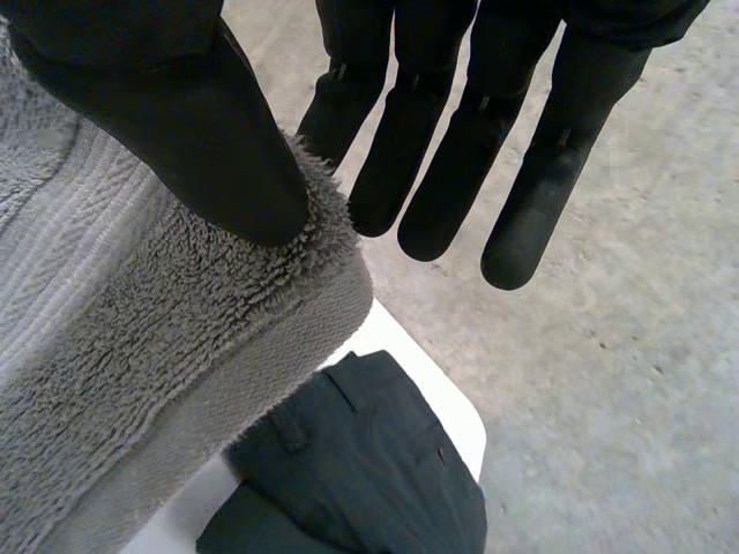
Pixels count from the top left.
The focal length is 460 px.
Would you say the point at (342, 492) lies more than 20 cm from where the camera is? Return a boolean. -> true
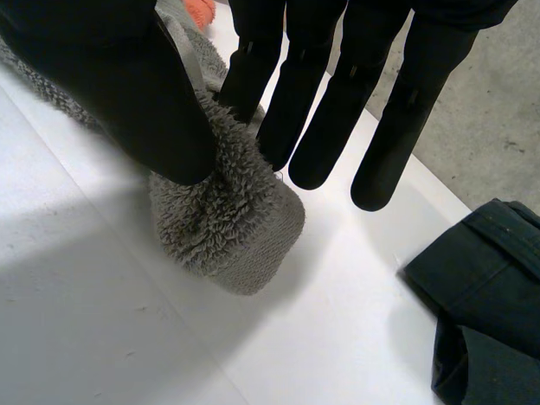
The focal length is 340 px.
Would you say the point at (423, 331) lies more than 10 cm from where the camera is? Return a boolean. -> true
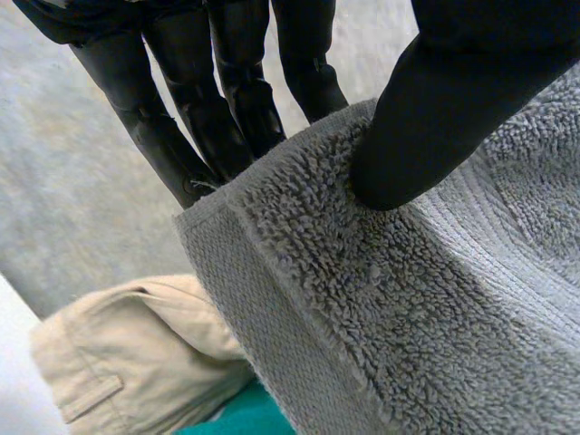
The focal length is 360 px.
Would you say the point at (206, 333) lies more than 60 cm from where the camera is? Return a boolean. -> false
